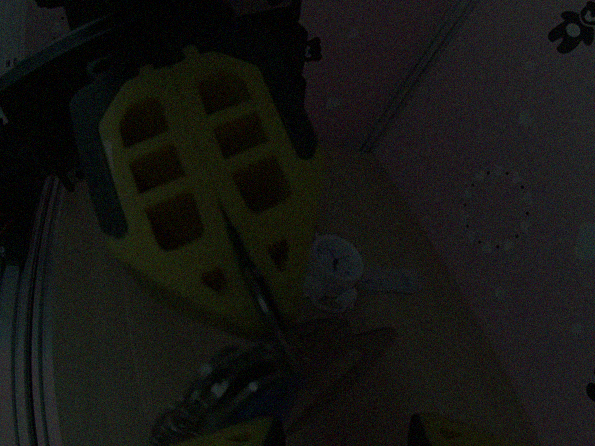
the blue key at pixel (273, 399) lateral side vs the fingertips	Left
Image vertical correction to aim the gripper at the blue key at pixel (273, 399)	Up
